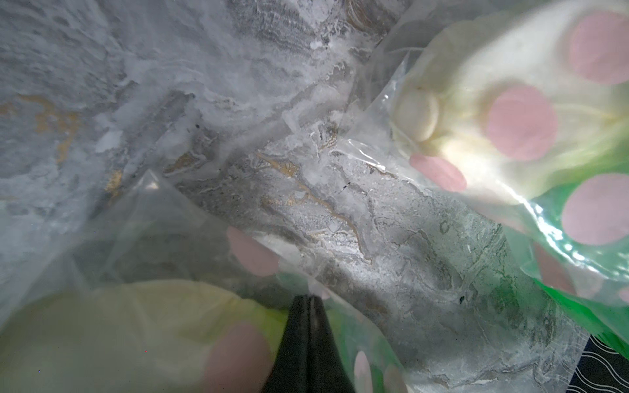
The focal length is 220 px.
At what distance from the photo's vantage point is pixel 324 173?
0.138 metres

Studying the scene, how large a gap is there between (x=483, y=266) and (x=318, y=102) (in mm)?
253

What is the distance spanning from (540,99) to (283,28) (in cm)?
11.3

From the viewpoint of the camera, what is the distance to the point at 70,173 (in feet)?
0.292

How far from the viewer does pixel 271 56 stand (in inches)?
4.43

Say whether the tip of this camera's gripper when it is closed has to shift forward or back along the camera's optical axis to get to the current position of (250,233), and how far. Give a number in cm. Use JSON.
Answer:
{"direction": "forward", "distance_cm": 3.0}

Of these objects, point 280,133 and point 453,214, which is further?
point 453,214

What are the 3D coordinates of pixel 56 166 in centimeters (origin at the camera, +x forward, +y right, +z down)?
(8.7, -10.1, -0.7)

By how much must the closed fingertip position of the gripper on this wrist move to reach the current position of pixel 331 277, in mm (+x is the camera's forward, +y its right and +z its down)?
(60, 15, 11)

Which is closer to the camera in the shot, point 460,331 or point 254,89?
point 254,89

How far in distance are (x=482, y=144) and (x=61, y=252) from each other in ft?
0.587

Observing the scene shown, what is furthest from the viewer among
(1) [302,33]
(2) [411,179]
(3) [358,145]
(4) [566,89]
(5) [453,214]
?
(5) [453,214]

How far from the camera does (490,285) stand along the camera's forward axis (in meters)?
0.257

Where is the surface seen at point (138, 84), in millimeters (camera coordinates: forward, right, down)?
(93, -73, -40)

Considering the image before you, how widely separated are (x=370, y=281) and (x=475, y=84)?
0.458ft

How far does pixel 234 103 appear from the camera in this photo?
10.9 cm

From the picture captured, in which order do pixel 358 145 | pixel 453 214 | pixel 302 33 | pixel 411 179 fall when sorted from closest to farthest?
pixel 302 33
pixel 358 145
pixel 411 179
pixel 453 214

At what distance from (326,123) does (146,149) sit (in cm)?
9.1

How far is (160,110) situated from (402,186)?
6.18 inches

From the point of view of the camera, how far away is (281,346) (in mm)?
67

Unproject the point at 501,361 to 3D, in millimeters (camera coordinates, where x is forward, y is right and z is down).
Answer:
(311, 271, 234)

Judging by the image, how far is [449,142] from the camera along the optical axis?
0.093 m

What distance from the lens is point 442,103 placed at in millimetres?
90

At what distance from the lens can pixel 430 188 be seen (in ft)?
0.598

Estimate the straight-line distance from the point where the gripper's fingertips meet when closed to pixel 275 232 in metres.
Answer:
0.048

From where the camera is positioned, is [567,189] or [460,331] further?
[460,331]

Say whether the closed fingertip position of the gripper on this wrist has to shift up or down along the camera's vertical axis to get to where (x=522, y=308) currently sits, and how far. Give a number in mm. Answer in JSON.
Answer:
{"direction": "down", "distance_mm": 111}
